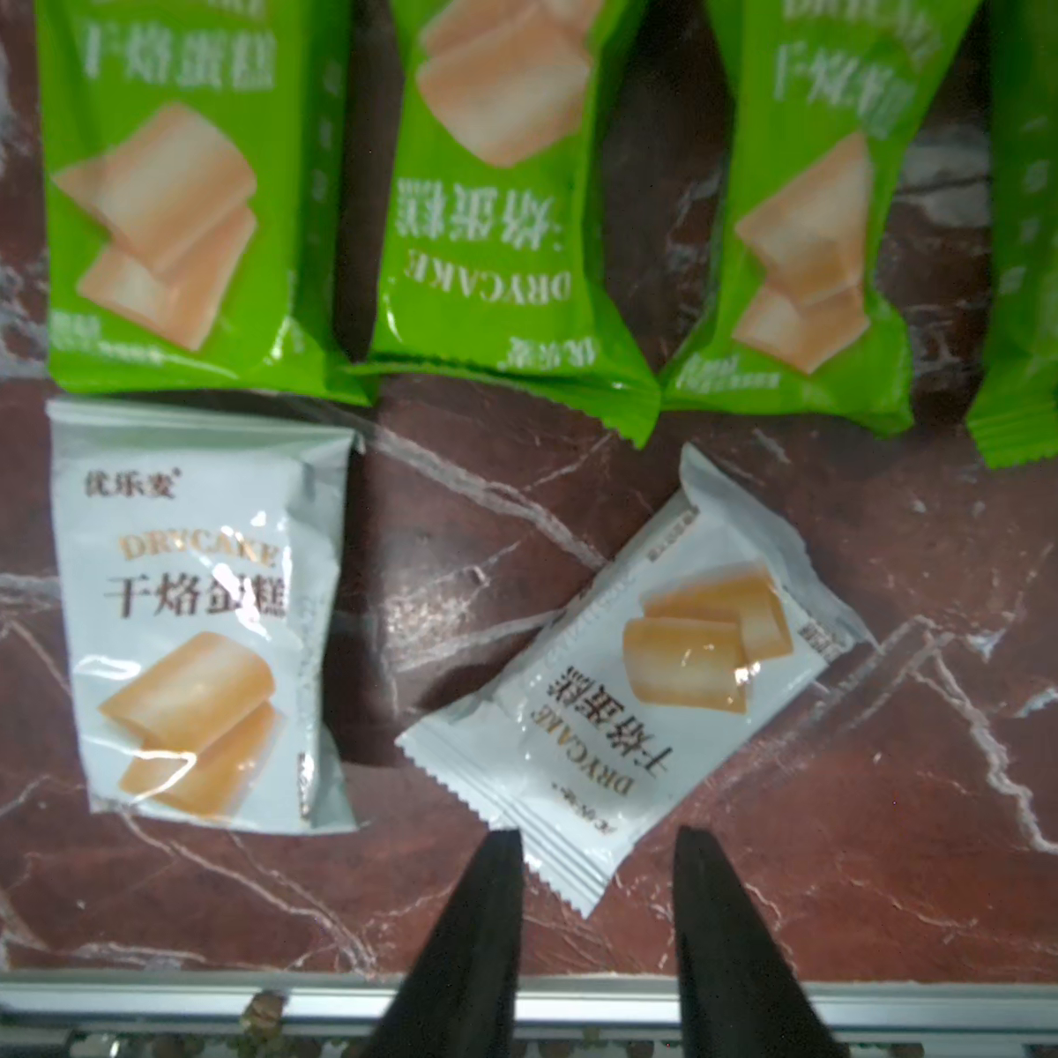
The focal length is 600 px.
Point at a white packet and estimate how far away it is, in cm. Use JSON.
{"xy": [571, 762], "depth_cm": 11.9}
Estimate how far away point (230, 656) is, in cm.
10.9
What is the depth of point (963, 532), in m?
0.126
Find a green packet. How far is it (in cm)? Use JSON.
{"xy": [189, 93], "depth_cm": 8.9}
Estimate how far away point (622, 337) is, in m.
0.094
